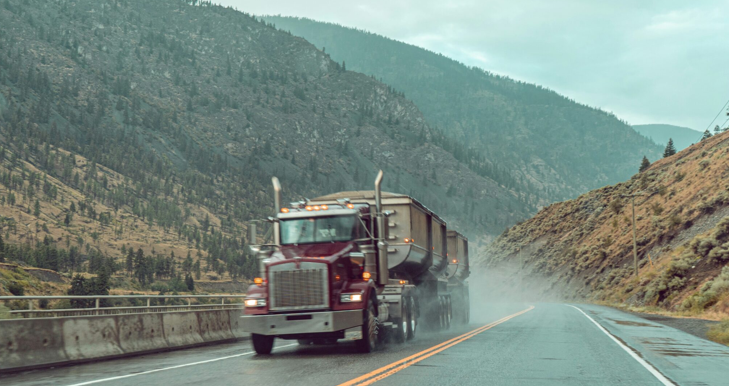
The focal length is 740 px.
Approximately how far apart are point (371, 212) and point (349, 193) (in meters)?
3.16

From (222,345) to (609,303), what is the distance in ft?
135

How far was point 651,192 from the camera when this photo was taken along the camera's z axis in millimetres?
73411

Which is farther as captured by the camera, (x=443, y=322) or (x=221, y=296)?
(x=221, y=296)

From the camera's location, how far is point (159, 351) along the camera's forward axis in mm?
16200

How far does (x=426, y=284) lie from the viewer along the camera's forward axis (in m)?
23.0

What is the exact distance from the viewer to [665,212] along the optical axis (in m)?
60.9

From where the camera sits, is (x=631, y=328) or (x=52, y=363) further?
(x=631, y=328)

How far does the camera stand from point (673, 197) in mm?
62855

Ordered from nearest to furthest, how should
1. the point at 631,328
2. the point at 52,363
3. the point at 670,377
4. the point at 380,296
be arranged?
the point at 670,377 < the point at 52,363 < the point at 380,296 < the point at 631,328

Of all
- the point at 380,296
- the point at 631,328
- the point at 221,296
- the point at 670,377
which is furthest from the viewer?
the point at 221,296

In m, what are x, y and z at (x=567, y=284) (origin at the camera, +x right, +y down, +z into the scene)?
(19.93, 8.93, 73.02)

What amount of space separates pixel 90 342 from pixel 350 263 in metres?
5.34

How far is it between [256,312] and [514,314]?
22.3m

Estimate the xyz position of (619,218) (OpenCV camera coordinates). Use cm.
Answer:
(2512, 249, 7363)

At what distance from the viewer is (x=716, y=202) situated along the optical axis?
4739 cm

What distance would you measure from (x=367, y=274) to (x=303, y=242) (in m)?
1.57

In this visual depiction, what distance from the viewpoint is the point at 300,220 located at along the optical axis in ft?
53.3

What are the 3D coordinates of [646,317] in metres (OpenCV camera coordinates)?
(11.95, 5.27, 31.64)

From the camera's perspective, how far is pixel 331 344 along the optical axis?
1808cm

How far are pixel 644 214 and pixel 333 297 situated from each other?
192 ft

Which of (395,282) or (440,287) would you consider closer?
(395,282)

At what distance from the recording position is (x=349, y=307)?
48.1ft
